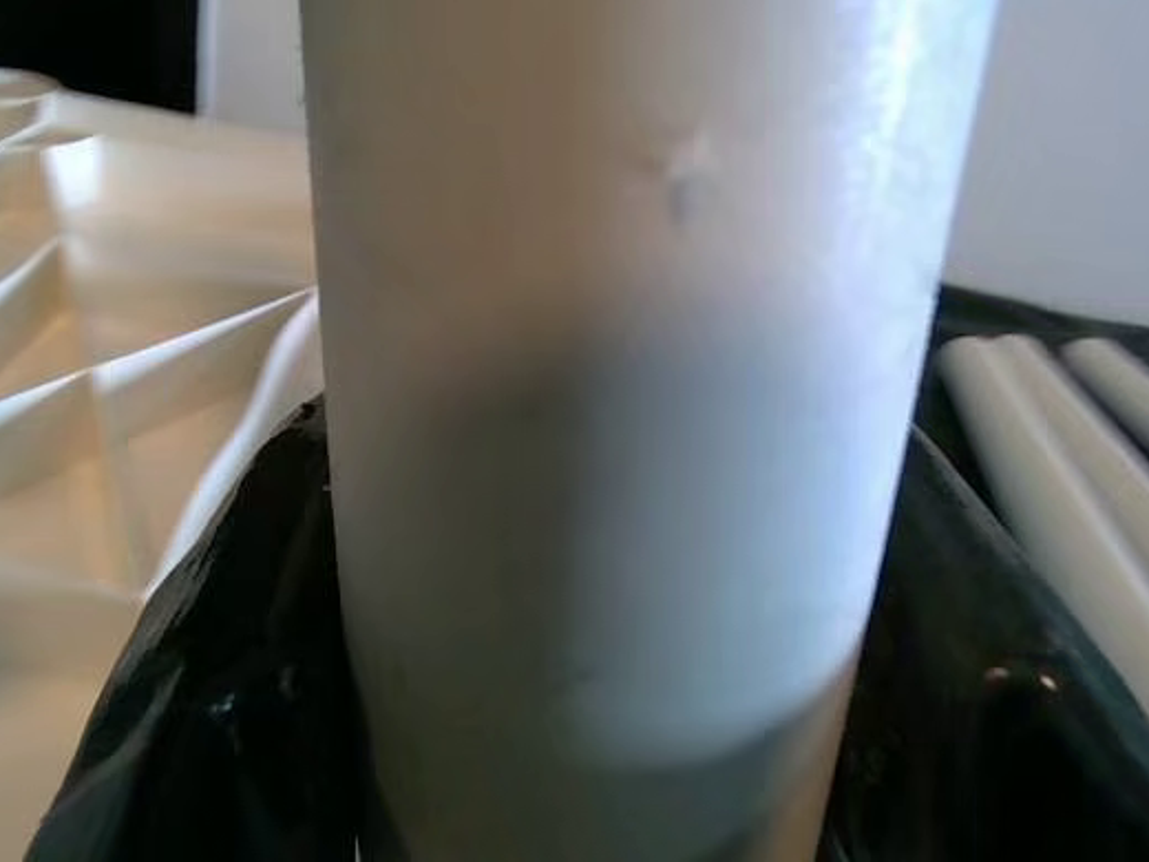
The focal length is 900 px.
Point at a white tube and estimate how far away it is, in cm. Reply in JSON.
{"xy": [597, 385], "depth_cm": 5.2}
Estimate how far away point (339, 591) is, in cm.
6.3
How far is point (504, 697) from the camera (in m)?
0.057
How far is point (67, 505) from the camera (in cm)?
27.5
